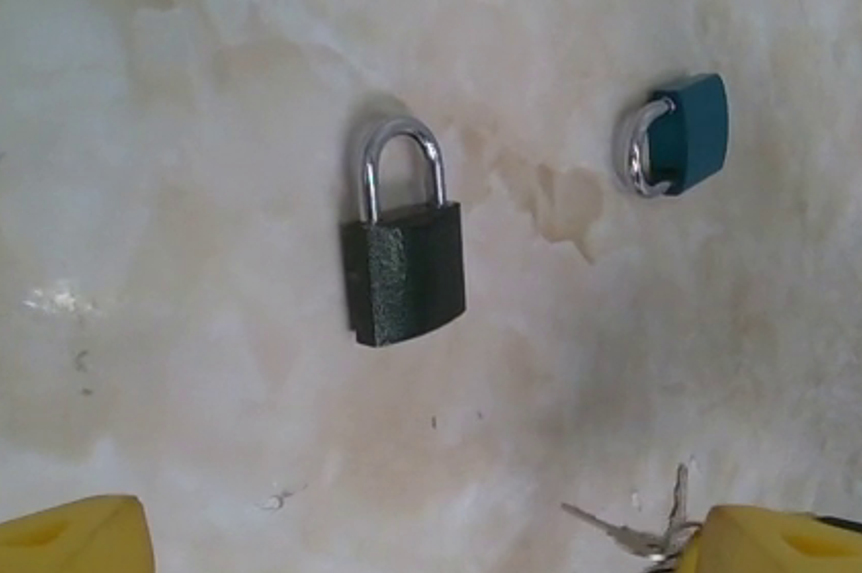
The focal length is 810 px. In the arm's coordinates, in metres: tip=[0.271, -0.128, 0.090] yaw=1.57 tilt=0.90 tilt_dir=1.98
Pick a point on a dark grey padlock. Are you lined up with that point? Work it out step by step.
Dark grey padlock: at (402, 252)
Going straight down, the gripper lands at: (97, 399)
Gap right in the picture ≈ 0.066 m
Gap up in the picture ≈ 0.021 m
Picture right, in the arm's axes = (cos(yaw), sin(yaw)) = (cos(1.57), sin(1.57)) = (0.001, 1.000)
Picture up, in the arm's axes = (-sin(yaw), cos(yaw)) = (-1.000, 0.001)
Move = gap right * picture right + gap up * picture up = 0.066 * (0.001, 1.000) + 0.021 * (-1.000, 0.001) = (-0.021, 0.066) m
Target = tip + move = (0.271, -0.128) + (-0.021, 0.066) = (0.250, -0.062) m
Distance to move = sqrt((-0.021)^2 + 0.066^2) = 0.069 m
Lined up (within 0.02 m)? 0.069 >= 0.02, so no
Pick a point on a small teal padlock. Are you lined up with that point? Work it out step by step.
Small teal padlock: at (670, 144)
Going straight down, the gripper lands at: (97, 399)
Gap right in the picture ≈ 0.200 m
Gap up in the picture ≈ 0.045 m
Picture right, in the arm's axes = (cos(yaw), sin(yaw)) = (cos(1.57), sin(1.57)) = (0.001, 1.000)
Picture up, in the arm's axes = (-sin(yaw), cos(yaw)) = (-1.000, 0.001)
Move = gap right * picture right + gap up * picture up = 0.200 * (0.001, 1.000) + 0.045 * (-1.000, 0.001) = (-0.045, 0.200) m
Target = tip + move = (0.271, -0.128) + (-0.045, 0.200) = (0.226, 0.072) m
Distance to move = sqrt((-0.045)^2 + 0.200^2) = 0.205 m
Lined up (within 0.02 m)? 0.205 >= 0.02, so no
